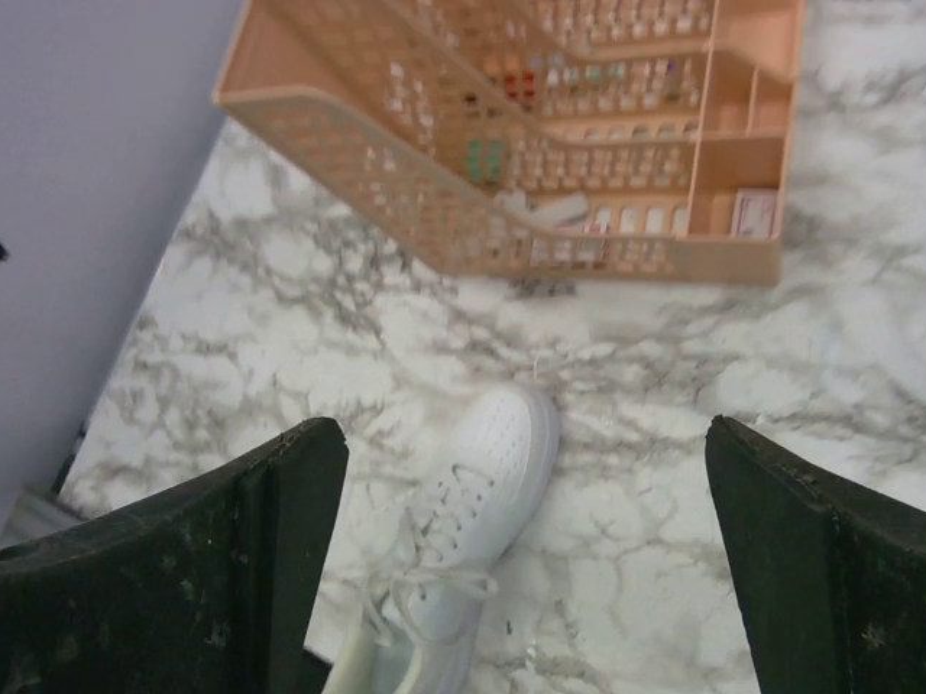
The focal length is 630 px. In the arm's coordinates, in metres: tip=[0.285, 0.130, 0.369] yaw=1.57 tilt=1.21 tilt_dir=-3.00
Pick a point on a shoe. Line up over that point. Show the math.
Shoe: at (407, 651)
Where the gripper would land: (710, 515)
Offset right in the image ≈ -0.209 m
Offset up in the image ≈ -0.094 m
Image right, in the arm's axes = (cos(yaw), sin(yaw)) = (cos(1.57), sin(1.57)) = (0.001, 1.000)
Image up, in the arm's axes = (-sin(yaw), cos(yaw)) = (-1.000, 0.001)
Move = offset right · image right + offset up · image up = -0.209 · (0.001, 1.000) + (-0.094) · (-1.000, 0.001) = (0.094, -0.209) m
Goal = tip + move = (0.285, 0.130) + (0.094, -0.209) = (0.379, -0.079) m
Distance to move = √(0.094² + (-0.209)²) = 0.229 m
Lined up before the move (within 0.02 m)? 0.229 ≥ 0.02, so no
